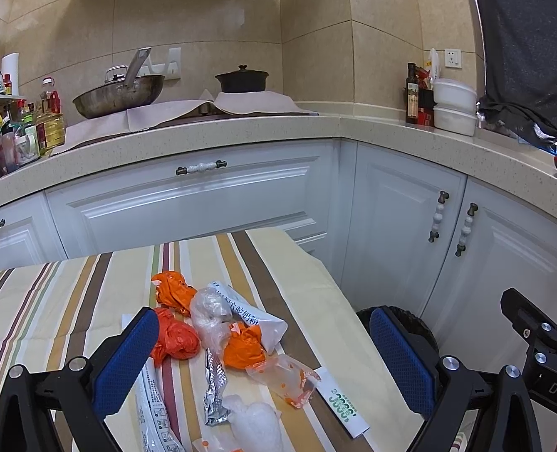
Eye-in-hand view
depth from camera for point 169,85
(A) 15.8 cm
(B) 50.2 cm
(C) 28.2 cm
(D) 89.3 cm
(D) 89.3 cm
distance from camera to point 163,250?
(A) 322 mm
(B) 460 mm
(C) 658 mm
(B) 460 mm
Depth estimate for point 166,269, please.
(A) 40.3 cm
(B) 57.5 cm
(A) 40.3 cm
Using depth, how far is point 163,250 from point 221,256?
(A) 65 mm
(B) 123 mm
(B) 123 mm
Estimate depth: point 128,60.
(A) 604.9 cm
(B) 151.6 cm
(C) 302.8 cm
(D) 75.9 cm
(D) 75.9 cm
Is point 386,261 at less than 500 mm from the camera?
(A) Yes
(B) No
(B) No
